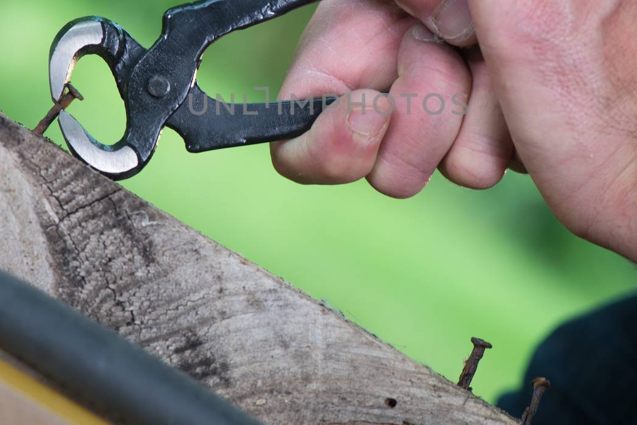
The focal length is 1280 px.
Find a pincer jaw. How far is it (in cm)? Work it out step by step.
Location: (61, 72)
Edges: (82, 17), (102, 171)
Apparent size = sqrt((102 - 82)^2 + (171 - 17)^2) = 155 px
True size: about 4.6 cm
Depth = focal length * true size / apparent size = 1280 * 4.6 / 155 = 38.0 cm
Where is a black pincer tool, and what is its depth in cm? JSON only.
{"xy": [178, 70], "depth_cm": 39.3}
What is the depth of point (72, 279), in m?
0.328
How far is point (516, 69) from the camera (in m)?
0.367
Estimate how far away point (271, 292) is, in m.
0.331
